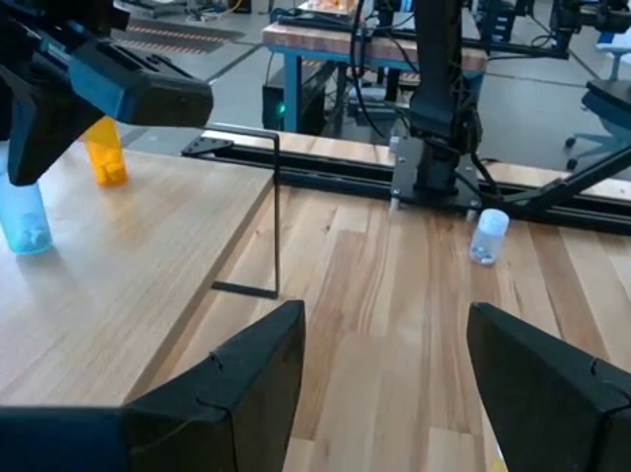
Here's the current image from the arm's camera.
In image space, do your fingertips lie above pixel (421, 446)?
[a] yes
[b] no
a
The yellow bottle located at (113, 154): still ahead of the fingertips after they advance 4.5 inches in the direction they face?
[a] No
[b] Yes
b
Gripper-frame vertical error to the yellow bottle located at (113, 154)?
up by 0.4 inches
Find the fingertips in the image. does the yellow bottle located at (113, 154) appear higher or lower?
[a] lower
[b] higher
b
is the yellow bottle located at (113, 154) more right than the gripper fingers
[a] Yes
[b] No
b
